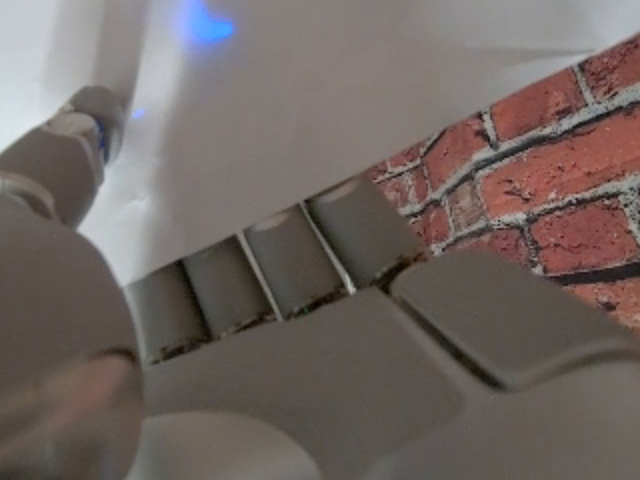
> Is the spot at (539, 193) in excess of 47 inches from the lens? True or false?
False
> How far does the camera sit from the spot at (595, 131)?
49.2 centimetres
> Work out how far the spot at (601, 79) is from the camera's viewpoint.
47.9 centimetres
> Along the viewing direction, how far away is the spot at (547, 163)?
52.9 centimetres
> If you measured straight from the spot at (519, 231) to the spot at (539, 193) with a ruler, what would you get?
4.5 centimetres
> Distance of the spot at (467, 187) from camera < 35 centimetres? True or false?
False
